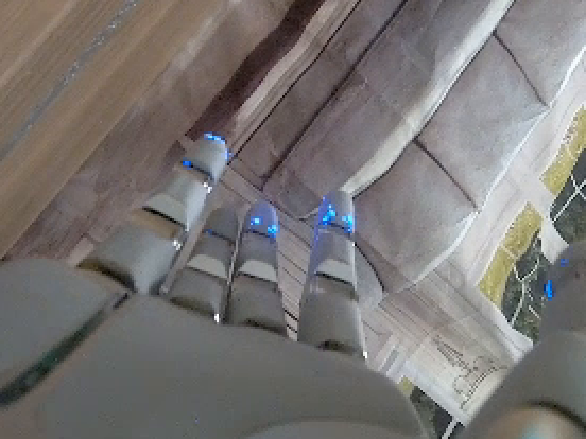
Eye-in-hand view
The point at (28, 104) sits 36 cm from the camera.
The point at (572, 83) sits 72 cm from the camera.
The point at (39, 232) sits 64 cm from the camera.
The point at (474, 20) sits 65 cm from the camera.
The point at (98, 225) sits 66 cm from the camera.
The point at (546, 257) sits 80 cm from the camera.
